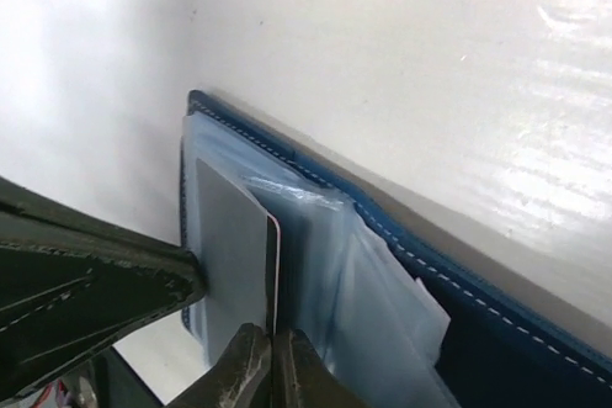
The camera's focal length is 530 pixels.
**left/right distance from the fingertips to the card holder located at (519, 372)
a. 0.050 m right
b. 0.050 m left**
a.

